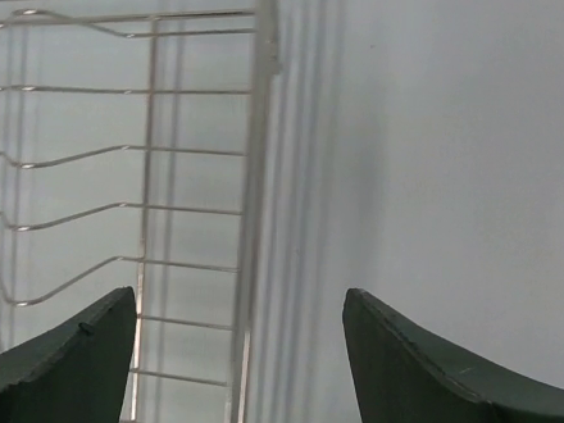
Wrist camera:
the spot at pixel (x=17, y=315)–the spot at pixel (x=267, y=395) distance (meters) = 0.170
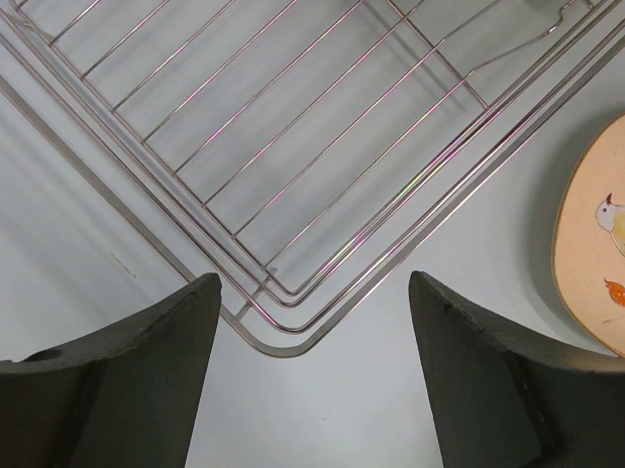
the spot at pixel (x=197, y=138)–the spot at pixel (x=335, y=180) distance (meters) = 0.107
